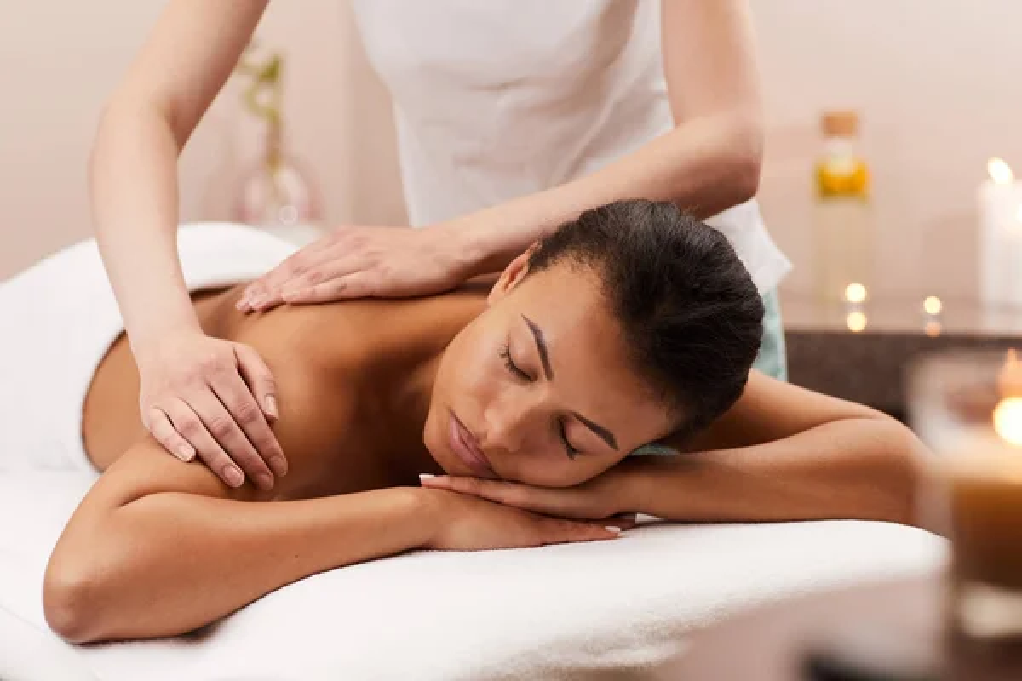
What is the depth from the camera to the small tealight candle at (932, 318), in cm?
285.4
